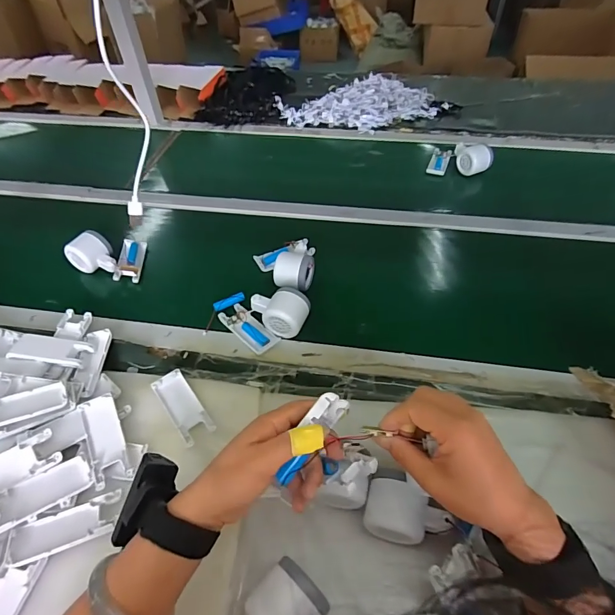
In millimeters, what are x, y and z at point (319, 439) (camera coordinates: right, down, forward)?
(10, 107, 316)

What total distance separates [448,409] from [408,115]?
94.9 centimetres

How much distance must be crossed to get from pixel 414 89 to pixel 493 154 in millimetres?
402

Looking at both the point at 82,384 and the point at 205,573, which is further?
the point at 82,384

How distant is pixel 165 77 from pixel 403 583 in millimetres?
1214

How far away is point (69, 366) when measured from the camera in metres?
0.525

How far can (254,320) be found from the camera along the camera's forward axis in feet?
1.906

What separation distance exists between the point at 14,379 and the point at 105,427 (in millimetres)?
142

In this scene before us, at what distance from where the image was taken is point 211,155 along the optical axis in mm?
1025

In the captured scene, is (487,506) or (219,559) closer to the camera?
(487,506)

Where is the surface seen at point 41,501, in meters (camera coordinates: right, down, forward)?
(-0.277, 0.202, 0.405)

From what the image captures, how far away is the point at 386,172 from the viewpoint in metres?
0.900

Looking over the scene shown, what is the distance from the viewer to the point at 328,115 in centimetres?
100.3

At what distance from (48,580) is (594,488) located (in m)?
0.581

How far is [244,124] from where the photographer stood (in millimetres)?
1049

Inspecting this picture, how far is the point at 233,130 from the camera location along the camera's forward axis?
1.031 meters

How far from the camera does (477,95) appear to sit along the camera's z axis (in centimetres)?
119.0

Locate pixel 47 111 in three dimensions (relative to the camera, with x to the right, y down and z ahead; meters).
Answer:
(-0.765, -0.577, 1.144)

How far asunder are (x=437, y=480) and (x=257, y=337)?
1.071ft

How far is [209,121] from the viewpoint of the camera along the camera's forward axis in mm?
1060

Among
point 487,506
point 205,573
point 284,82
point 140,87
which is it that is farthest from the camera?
point 284,82

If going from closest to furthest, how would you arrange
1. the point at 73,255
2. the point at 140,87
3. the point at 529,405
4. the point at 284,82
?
the point at 529,405 → the point at 73,255 → the point at 140,87 → the point at 284,82

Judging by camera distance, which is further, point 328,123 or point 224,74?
point 224,74
